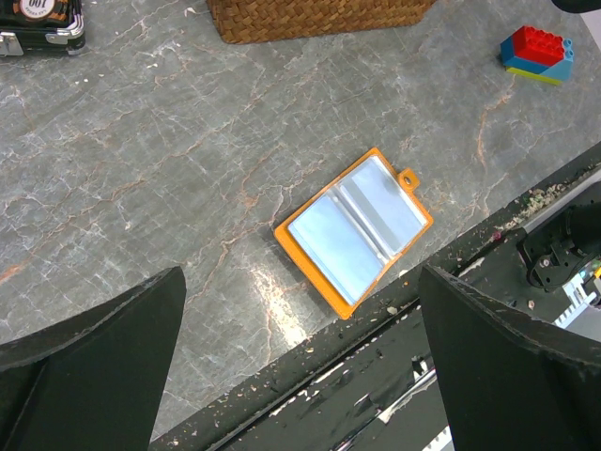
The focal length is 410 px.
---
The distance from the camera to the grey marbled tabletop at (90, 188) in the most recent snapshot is 33.3 centimetres.
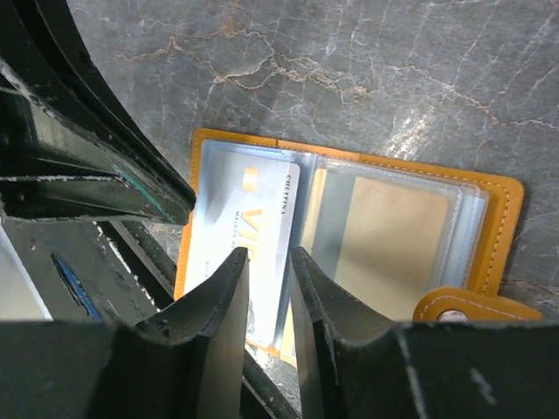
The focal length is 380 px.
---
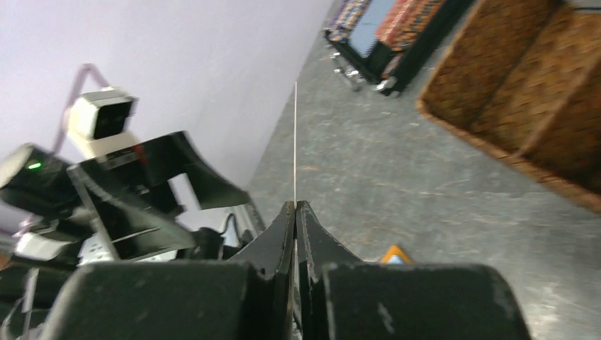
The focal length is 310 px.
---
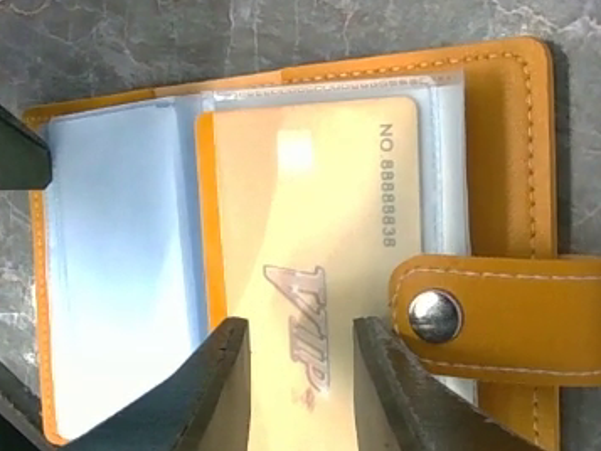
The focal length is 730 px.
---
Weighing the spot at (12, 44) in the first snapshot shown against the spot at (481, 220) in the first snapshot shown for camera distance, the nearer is the spot at (12, 44) in the first snapshot shown.
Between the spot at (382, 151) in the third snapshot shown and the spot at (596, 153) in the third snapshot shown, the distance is 22.4 centimetres.
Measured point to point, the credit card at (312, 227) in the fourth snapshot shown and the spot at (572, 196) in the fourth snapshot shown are 5.2 centimetres apart.
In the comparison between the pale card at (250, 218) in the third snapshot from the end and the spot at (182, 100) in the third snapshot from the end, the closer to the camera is the pale card at (250, 218) in the third snapshot from the end.
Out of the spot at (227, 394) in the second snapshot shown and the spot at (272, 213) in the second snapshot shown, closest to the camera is the spot at (227, 394) in the second snapshot shown.
